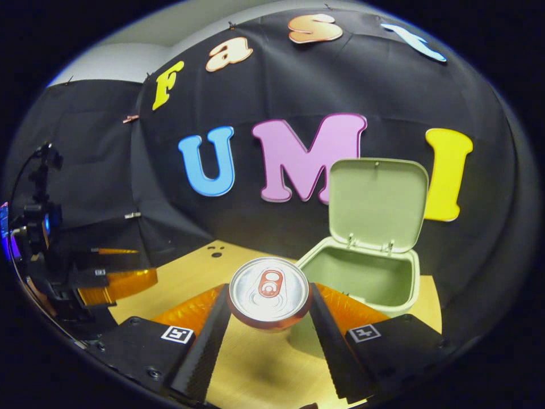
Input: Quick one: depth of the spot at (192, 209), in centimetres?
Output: 85cm.
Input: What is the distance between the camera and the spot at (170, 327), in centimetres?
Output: 6cm.
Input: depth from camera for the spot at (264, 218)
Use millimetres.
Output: 696mm.
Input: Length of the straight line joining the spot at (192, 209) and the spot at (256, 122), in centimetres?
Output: 57cm.
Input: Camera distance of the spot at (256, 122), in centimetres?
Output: 55cm.
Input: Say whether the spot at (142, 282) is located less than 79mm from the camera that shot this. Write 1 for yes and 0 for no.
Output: 0
